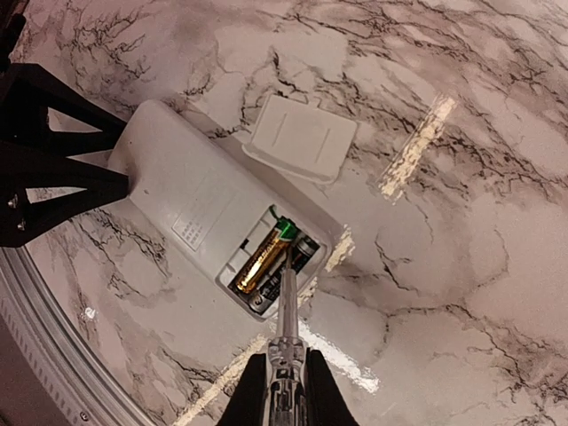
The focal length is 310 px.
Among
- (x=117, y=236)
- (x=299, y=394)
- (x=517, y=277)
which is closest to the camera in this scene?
(x=299, y=394)

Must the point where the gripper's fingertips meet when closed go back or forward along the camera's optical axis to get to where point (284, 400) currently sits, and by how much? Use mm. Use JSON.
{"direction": "back", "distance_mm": 18}

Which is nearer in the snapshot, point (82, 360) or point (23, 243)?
point (23, 243)

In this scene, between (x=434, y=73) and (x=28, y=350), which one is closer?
(x=434, y=73)

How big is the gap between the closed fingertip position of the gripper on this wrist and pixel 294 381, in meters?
0.013

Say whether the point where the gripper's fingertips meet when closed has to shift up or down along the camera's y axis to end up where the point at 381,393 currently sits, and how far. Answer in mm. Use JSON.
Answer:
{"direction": "down", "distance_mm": 44}

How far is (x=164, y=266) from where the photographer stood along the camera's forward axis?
0.564 feet

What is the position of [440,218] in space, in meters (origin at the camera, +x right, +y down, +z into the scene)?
(0.076, 0.004, 0.128)

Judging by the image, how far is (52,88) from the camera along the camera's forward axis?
5.10 inches

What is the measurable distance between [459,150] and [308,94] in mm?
79

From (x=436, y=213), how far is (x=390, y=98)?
2.32 inches

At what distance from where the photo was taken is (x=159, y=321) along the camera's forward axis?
0.174 meters

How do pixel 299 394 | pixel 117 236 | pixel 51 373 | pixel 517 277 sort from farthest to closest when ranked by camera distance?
pixel 51 373
pixel 117 236
pixel 517 277
pixel 299 394

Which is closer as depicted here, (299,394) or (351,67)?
(299,394)

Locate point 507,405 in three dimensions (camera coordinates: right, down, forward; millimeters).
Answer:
(128, 108, 112)

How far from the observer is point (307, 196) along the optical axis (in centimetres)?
14.7

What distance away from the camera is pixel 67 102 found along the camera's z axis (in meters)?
0.137

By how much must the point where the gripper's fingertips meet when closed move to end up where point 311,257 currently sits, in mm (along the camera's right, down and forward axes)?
(13, -30, 41)

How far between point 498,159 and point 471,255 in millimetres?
48

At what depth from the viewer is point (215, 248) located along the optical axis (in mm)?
142

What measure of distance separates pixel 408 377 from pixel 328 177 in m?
0.110

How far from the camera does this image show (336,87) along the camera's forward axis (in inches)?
5.61

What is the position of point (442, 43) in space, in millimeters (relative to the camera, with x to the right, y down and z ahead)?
(85, -86, 126)

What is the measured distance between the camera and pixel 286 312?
105mm

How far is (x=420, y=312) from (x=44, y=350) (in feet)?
1.061

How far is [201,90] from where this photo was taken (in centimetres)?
16.5

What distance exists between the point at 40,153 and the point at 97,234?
0.095 metres
